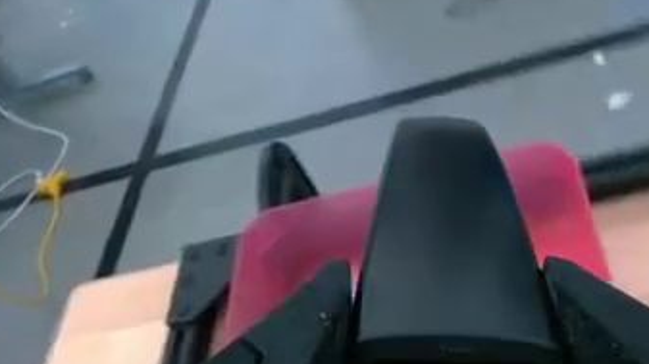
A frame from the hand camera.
**Question:** Ranking the surface at column 54, row 293 and the black stapler at pixel column 434, row 235 by distance from the camera, which comes out farther?
**Answer:** surface at column 54, row 293

**Question:** Looking at this photo, what's the depth of the surface at column 311, row 228 in m? Just the number.
**Answer:** 0.36

**Question:** Find the distance between the surface at column 230, row 210 and the black stapler at pixel column 434, row 235. Use m. Just the number.
**Answer:** 1.72

**Question:** I want to know how far the surface at column 87, row 214 is from the camera. Use m. Just the number.
**Answer:** 2.07

**Question:** The surface at column 599, row 14 is how far from the camera in m? Just the number.
**Answer:** 1.67

**Question:** If I'm looking through this camera, how far away is the surface at column 230, row 210 in m? Just the number.
**Answer:** 1.80

